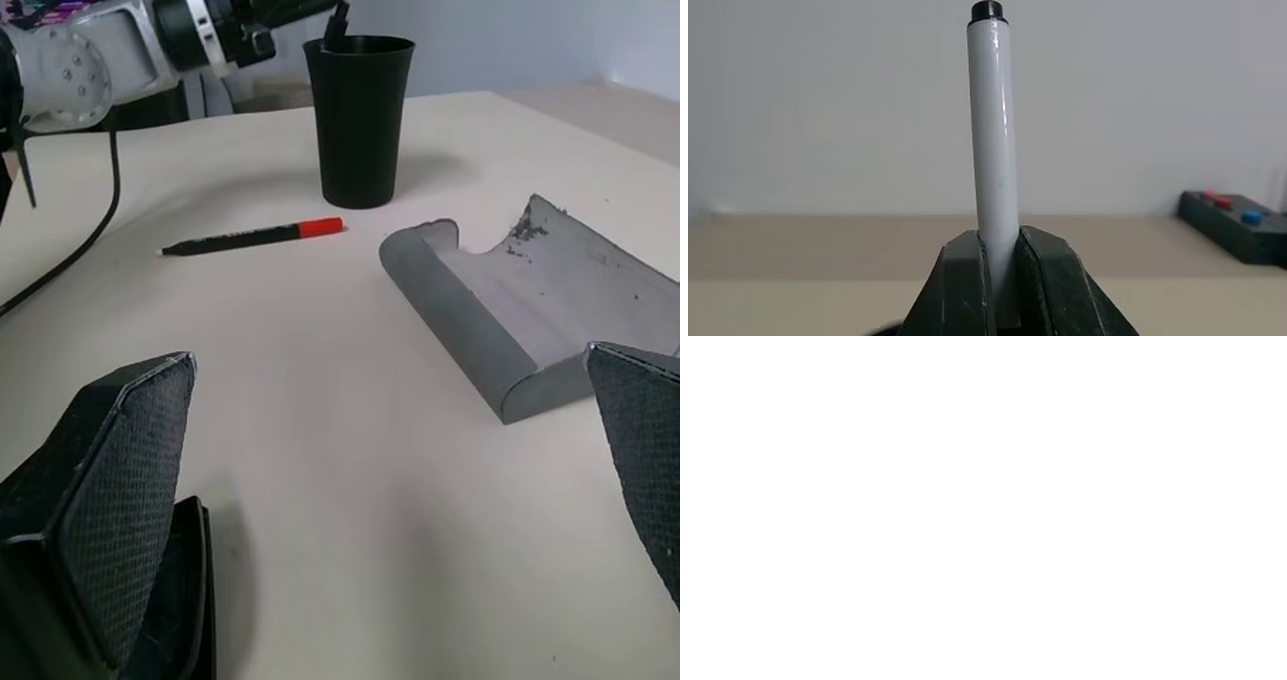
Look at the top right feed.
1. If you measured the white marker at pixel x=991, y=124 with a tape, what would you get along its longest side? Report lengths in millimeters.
about 58 millimetres
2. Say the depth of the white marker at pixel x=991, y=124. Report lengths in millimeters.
about 93 millimetres
